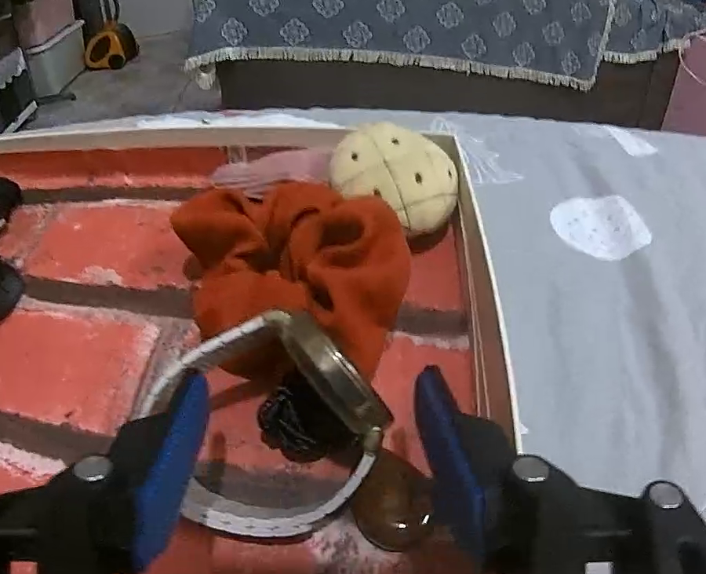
Along the camera's viewing axis, point (391, 499) is 13.9 cm out.
The straight-line distance between the white-strapped watch at pixel (330, 367) and point (3, 290) is 17.6 cm.
By my estimate, point (440, 323) is 19.8 cm from the camera.
Of the pair point (63, 270) and the white-strapped watch at pixel (330, 367), the one farther out is point (63, 270).
